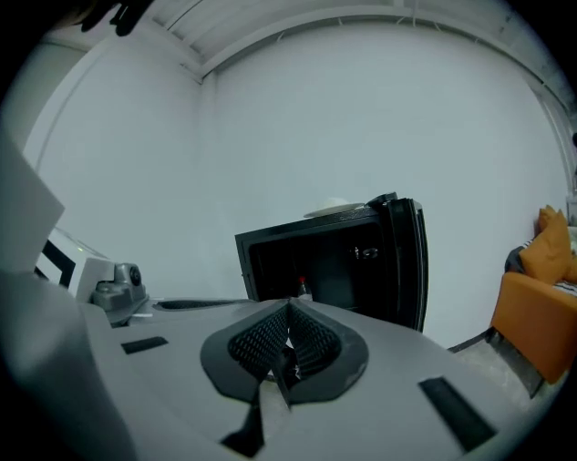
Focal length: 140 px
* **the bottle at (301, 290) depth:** 0.58m
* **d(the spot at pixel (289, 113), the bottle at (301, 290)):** 0.93m
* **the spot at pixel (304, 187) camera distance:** 0.64m
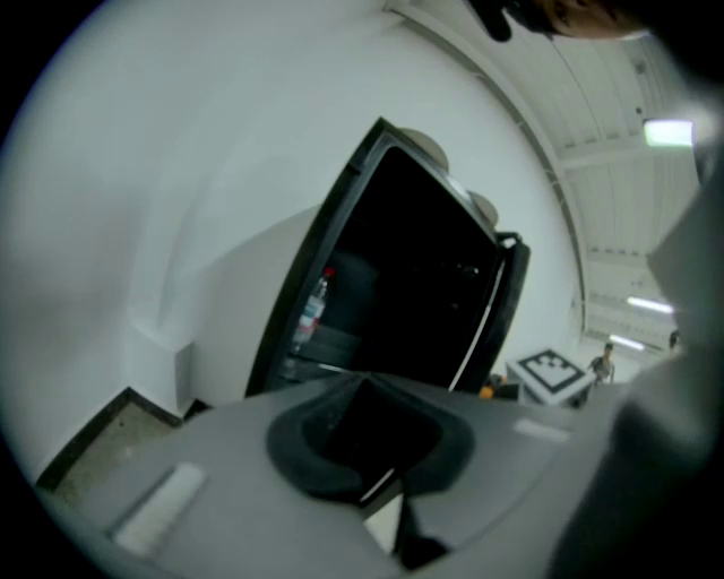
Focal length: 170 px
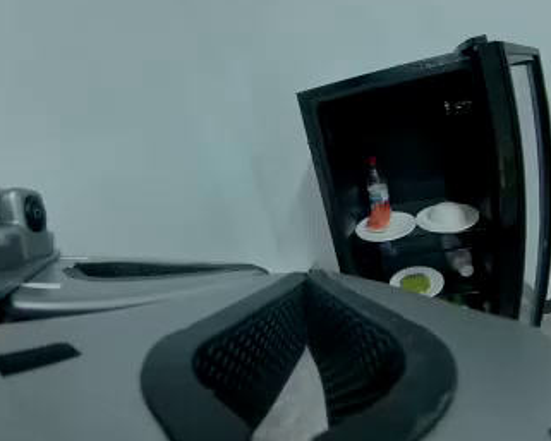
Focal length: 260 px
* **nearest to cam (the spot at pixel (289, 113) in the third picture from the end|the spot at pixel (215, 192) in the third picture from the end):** The spot at pixel (289, 113) in the third picture from the end
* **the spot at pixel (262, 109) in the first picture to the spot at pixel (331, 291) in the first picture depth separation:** 0.12m
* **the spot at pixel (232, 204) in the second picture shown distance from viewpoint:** 0.41m
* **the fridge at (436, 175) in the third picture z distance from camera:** 0.68m
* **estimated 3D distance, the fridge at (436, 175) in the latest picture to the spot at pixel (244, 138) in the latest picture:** 0.70m
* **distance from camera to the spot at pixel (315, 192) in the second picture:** 0.50m
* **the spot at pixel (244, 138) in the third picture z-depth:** 0.97m
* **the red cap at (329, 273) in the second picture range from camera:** 0.46m
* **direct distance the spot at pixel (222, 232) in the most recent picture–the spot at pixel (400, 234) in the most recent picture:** 0.71m
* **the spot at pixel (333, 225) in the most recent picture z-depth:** 0.57m
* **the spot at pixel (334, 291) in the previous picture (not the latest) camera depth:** 0.51m
